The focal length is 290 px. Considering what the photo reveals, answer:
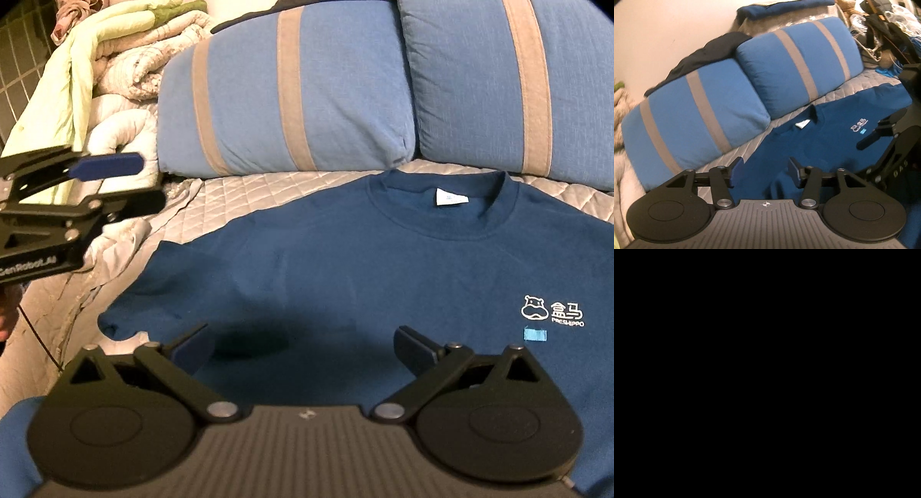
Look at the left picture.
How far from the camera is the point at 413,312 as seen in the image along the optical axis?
23.5 centimetres

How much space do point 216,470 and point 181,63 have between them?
2.355 feet

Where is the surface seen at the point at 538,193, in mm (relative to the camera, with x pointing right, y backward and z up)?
(278, -253, 79)

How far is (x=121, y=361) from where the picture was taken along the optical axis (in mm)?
73

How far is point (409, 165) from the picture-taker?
41.2cm

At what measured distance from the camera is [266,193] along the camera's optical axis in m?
0.510

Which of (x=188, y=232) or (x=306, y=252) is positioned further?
(x=188, y=232)

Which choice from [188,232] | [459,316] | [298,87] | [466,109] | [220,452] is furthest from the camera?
[188,232]

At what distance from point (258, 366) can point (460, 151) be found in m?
0.386

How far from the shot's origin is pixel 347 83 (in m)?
0.376

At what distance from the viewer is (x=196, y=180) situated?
0.626m

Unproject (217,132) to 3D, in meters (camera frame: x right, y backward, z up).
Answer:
(-0.180, -0.517, 0.258)

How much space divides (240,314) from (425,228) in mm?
229

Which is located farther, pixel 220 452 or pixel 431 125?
pixel 431 125

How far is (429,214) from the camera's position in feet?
1.044

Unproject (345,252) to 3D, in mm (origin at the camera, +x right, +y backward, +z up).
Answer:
(43, -316, 8)

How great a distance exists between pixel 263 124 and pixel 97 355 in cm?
48.7

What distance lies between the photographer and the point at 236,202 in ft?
1.732

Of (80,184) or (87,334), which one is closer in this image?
(87,334)

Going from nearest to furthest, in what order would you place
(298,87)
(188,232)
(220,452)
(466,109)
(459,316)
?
(220,452), (459,316), (466,109), (298,87), (188,232)

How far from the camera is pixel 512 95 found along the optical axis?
255 millimetres

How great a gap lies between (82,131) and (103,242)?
0.848 ft

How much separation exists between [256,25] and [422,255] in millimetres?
502
